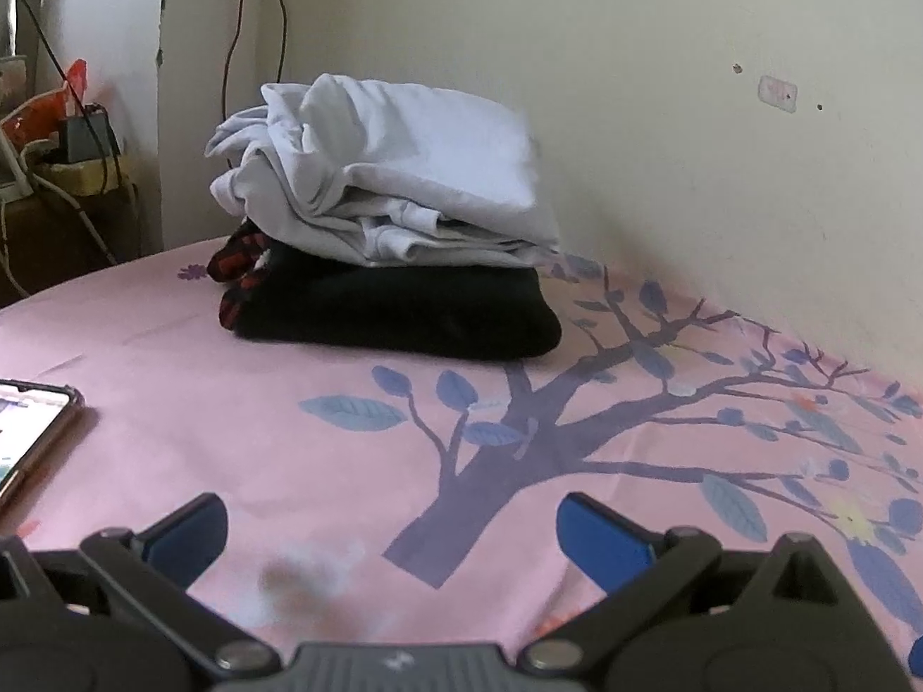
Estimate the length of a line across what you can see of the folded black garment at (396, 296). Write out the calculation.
Real size ≈ 4.7 cm
Endpoints: (391, 350), (399, 266)
Apparent size = √((399 − 391)² + (350 − 266)²) = 84 px
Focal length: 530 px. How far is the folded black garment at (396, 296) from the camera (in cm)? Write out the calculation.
Distance from the camera = focal length × real size / apparent size = 530 × 4.7 / 84 = 29.7 cm
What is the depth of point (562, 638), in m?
0.066
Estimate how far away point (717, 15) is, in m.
0.316
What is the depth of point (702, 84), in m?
0.356
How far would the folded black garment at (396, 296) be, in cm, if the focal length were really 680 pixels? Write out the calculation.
Distance from the camera = focal length × real size / apparent size = 680 × 4.7 / 84 = 38.0 cm
